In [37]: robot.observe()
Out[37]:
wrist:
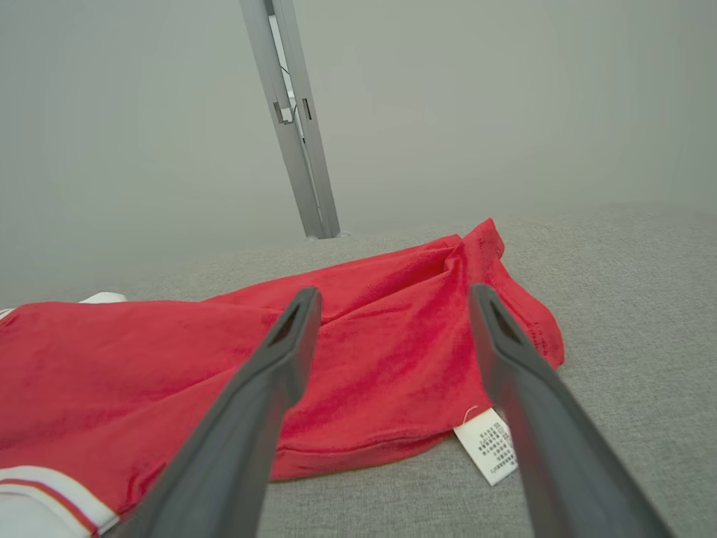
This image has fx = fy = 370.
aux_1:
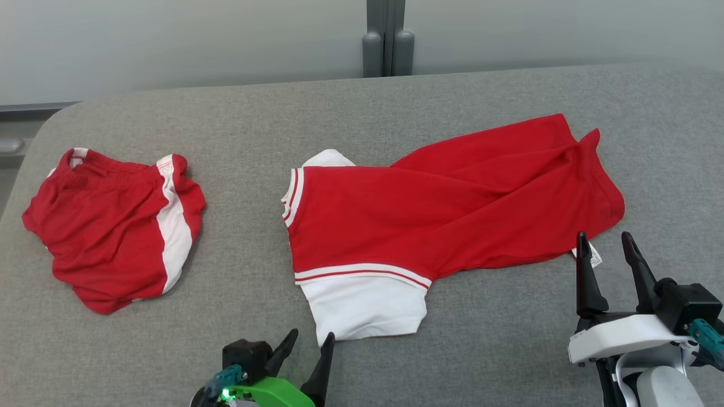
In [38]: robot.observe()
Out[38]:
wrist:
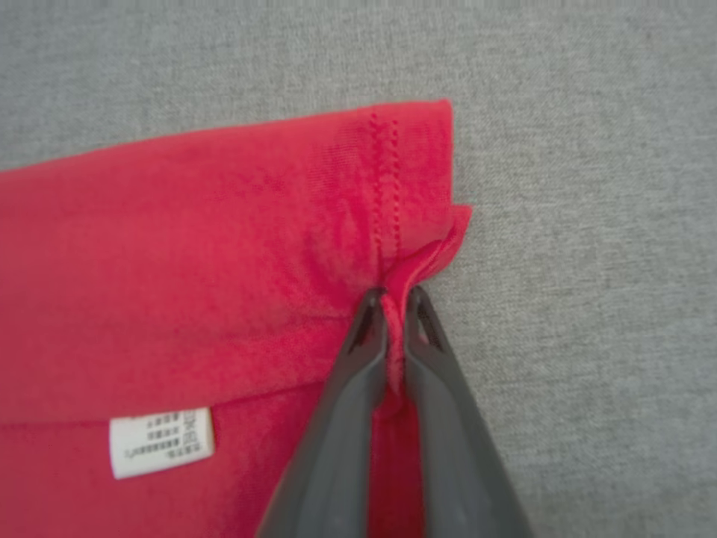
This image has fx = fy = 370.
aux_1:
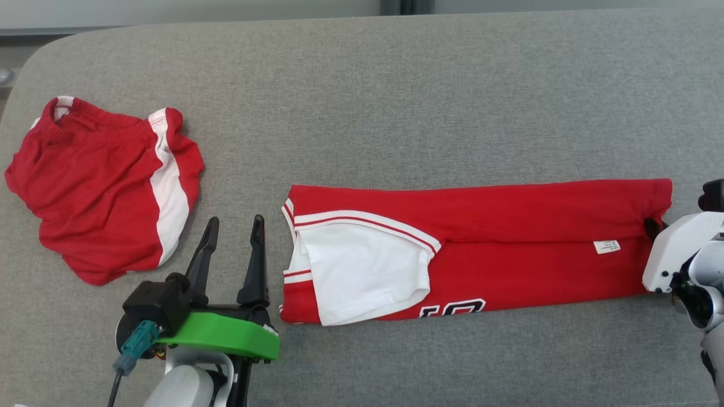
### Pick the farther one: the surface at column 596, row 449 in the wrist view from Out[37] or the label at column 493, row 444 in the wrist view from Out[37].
label at column 493, row 444 in the wrist view from Out[37]

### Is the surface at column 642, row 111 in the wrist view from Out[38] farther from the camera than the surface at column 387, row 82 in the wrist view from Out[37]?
no

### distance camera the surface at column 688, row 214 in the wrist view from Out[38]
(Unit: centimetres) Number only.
9.8

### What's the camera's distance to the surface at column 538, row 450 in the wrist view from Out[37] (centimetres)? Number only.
6.2

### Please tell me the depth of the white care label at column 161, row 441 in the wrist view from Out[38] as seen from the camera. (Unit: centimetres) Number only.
9.2

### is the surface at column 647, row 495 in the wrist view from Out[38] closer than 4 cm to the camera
no

